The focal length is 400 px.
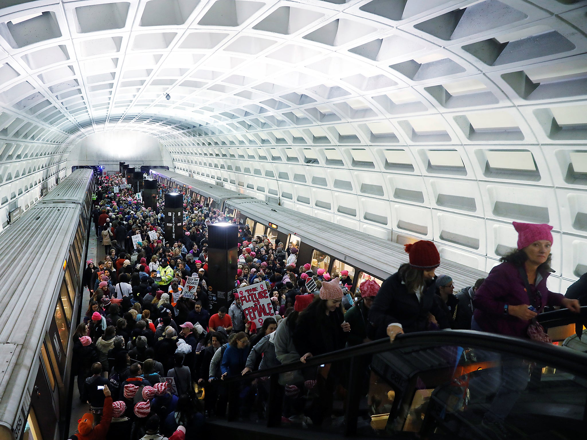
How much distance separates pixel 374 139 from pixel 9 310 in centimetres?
1159

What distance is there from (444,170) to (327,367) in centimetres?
1029

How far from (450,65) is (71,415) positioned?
10459 millimetres

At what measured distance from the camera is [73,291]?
11031 millimetres

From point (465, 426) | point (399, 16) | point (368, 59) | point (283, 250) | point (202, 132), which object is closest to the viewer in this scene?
point (465, 426)

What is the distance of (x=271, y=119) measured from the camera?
19000 millimetres

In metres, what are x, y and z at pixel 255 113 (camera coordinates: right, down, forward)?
(-1.83, -5.07, 19.17)

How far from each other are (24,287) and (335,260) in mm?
9867

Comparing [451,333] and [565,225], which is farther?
[565,225]

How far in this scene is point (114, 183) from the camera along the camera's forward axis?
4516 cm

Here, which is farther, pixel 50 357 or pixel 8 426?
pixel 50 357

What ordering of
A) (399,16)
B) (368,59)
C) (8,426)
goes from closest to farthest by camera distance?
(8,426) < (399,16) < (368,59)

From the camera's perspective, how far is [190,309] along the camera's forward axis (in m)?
9.98

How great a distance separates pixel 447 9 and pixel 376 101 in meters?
5.21

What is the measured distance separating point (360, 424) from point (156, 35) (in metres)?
10.9

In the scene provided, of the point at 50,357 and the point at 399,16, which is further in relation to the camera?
the point at 399,16

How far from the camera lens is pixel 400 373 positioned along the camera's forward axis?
2.51 metres

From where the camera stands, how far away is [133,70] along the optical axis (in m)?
14.5

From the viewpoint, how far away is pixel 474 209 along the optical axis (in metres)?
11.6

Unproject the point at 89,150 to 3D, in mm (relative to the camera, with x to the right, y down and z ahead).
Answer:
(-31513, -10741, 62031)

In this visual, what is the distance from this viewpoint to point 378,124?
13422 millimetres

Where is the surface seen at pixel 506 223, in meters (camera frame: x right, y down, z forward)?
(5.57, 0.10, 10.48)

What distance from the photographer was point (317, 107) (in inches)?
595
